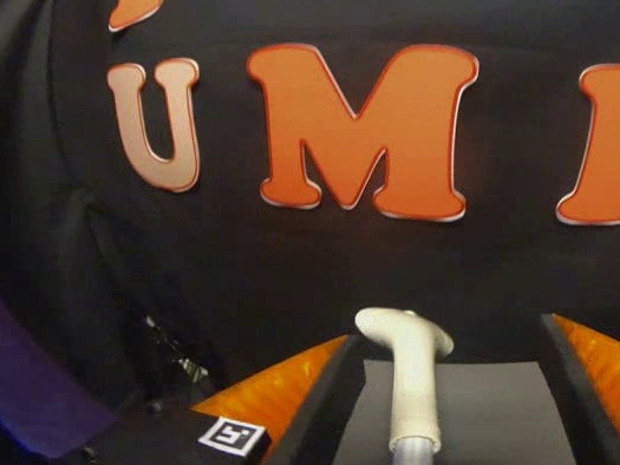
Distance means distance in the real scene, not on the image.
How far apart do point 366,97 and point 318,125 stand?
0.307ft

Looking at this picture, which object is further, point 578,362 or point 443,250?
point 443,250

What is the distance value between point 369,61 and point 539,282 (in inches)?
20.16

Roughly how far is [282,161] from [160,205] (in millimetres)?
354

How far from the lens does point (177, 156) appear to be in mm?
736

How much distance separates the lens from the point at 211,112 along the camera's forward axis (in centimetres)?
65.8

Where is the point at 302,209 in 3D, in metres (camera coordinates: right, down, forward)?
(-0.013, -0.045, 0.676)

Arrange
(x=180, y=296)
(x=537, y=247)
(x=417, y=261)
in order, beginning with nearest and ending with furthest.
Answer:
(x=537, y=247)
(x=417, y=261)
(x=180, y=296)

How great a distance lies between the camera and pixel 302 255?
0.727 meters

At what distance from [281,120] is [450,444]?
555 mm

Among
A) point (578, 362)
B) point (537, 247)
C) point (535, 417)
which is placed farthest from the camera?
point (537, 247)

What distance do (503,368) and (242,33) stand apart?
0.661 meters

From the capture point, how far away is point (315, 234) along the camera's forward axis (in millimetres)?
691

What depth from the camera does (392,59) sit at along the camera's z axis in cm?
49.7

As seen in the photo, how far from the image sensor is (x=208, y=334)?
38.93 inches

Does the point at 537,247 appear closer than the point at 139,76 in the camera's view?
Yes

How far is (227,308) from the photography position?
2.939 feet

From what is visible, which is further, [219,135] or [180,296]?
[180,296]

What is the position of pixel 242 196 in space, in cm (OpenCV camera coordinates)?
(-12.7, -7.1, 71.4)

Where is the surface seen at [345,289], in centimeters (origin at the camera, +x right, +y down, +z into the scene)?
(6.3, 12.4, 73.2)

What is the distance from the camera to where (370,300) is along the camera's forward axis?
725 millimetres

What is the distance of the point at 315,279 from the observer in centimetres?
74.4

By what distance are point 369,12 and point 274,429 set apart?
0.577 meters
